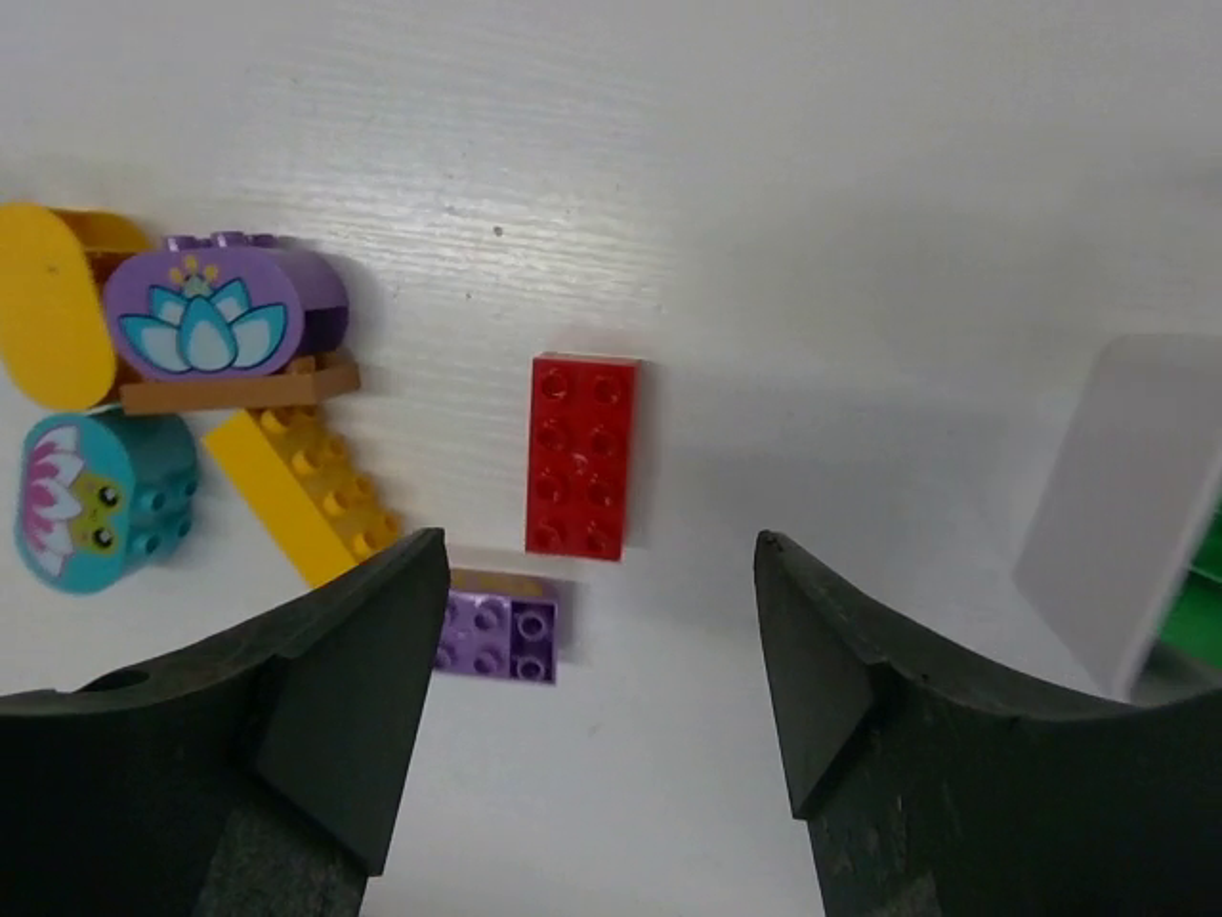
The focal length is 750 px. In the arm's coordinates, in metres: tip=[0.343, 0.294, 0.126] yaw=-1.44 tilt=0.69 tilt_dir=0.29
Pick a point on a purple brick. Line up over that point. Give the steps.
Purple brick: at (493, 635)
Going straight down, the gripper lands at: (652, 451)
Offset right in the image ≈ -0.050 m
Offset up in the image ≈ -0.061 m
Image right, in the arm's axes = (cos(yaw), sin(yaw)) = (cos(-1.44), sin(-1.44)) = (0.130, -0.991)
Image up, in the arm's axes = (-sin(yaw), cos(yaw)) = (0.991, 0.130)
Move = offset right * image right + offset up * image up = -0.050 * (0.130, -0.991) + (-0.061) * (0.991, 0.130) = (-0.067, 0.042) m
Goal = tip + move = (0.343, 0.294) + (-0.067, 0.042) = (0.276, 0.336) m
Distance to move = sqrt((-0.067)^2 + 0.042^2) = 0.079 m
Already lined up (within 0.02 m)? 0.079 >= 0.02, so no
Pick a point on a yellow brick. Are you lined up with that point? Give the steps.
Yellow brick: at (287, 463)
Going straight down, the gripper lands at: (652, 451)
Offset right in the image ≈ -0.110 m
Offset up in the image ≈ -0.001 m
Image right, in the arm's axes = (cos(yaw), sin(yaw)) = (cos(-1.44), sin(-1.44)) = (0.130, -0.991)
Image up, in the arm's axes = (-sin(yaw), cos(yaw)) = (0.991, 0.130)
Move = offset right * image right + offset up * image up = -0.110 * (0.130, -0.991) + (-0.001) * (0.991, 0.130) = (-0.015, 0.109) m
Goal = tip + move = (0.343, 0.294) + (-0.015, 0.109) = (0.328, 0.403) m
Distance to move = sqrt((-0.015)^2 + 0.109^2) = 0.110 m
Lined up (within 0.02 m)? 0.110 >= 0.02, so no
